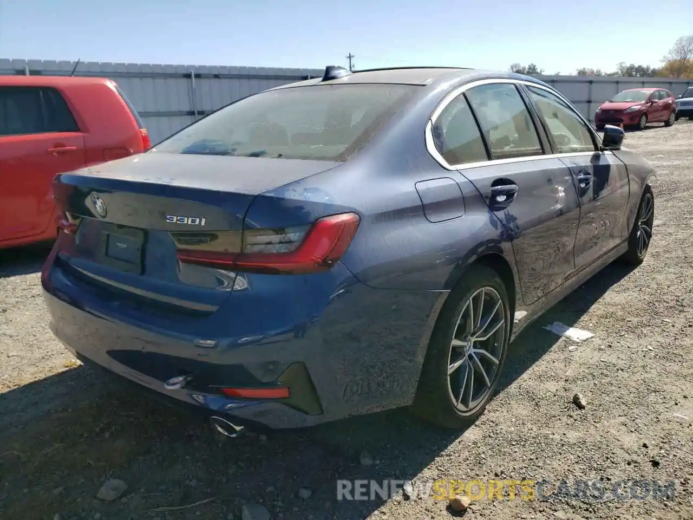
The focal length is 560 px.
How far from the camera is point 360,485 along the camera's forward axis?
7.54ft

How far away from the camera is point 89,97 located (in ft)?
18.1

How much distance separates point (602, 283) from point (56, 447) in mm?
4109

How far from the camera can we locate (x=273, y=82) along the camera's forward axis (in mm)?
14469

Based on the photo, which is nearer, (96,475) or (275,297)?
(275,297)

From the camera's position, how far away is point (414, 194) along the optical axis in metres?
2.26

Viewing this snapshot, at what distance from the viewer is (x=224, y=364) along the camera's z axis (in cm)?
190

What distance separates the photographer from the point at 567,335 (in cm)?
372

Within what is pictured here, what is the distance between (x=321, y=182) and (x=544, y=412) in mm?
1694

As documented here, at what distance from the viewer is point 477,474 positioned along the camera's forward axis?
2369 mm

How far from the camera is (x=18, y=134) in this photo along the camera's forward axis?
16.9ft

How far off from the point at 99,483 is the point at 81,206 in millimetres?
1136

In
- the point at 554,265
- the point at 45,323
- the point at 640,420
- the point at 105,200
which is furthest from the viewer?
the point at 45,323

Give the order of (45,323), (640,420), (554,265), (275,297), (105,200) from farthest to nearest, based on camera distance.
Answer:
(45,323) → (554,265) → (640,420) → (105,200) → (275,297)

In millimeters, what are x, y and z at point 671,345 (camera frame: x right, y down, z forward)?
(2016, 533, 3508)

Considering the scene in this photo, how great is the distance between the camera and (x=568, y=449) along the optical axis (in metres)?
2.52

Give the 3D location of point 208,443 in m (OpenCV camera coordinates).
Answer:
(-0.62, 0.83, 2.54)

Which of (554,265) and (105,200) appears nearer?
(105,200)

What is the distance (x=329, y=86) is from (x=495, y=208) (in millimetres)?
1105

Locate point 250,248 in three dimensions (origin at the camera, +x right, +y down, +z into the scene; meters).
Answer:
(-0.32, -0.04, 1.89)

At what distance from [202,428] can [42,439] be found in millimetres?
719

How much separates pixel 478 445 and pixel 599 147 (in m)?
2.52
